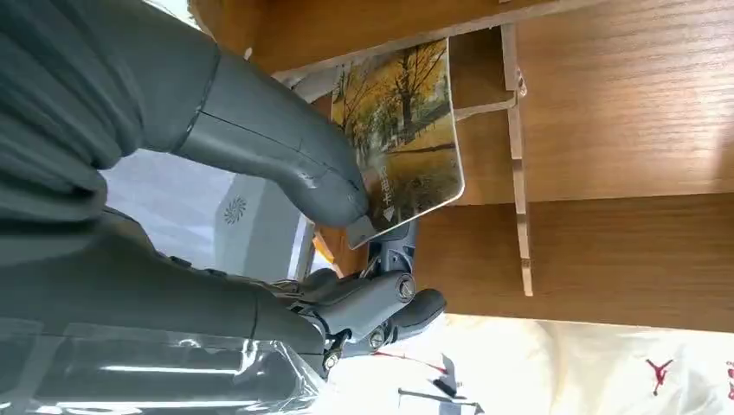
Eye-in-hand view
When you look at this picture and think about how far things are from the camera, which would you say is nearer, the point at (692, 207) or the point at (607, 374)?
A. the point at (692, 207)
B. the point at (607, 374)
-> A
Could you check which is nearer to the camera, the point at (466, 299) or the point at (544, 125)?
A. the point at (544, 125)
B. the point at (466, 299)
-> A
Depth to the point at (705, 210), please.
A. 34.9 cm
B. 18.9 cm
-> B
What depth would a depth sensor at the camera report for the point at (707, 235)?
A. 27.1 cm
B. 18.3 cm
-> B
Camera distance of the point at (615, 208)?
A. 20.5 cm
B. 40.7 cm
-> A
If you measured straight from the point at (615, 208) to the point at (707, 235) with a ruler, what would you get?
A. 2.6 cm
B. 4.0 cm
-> B
